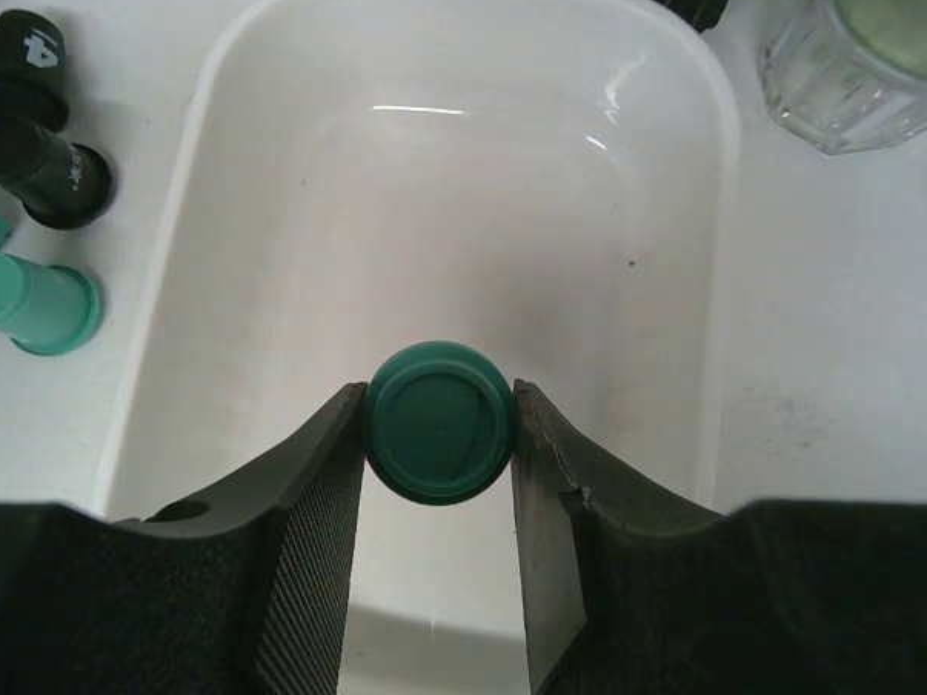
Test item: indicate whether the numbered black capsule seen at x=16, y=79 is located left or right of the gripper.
The answer is left.
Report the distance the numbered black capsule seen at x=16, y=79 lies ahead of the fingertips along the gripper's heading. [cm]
The numbered black capsule seen at x=16, y=79: 13.9 cm.
